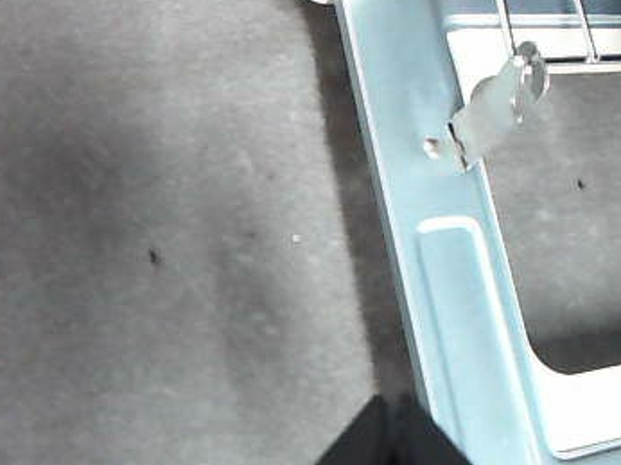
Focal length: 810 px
the lowered oven door at (471,329) z distance from camera - 8 in
measured depth of pixel (496,69) - 9 in
measured depth of the table at (42,239) - 9 in
distance from camera to pixel (158,455) - 9 in
the lowered oven door at (471,329) to the table at (42,239) straight line - 5 in
depth reading for pixel (67,207) - 9 in
pixel (429,219) to pixel (52,175) dist - 4 in
camera range to pixel (338,257) - 10 in
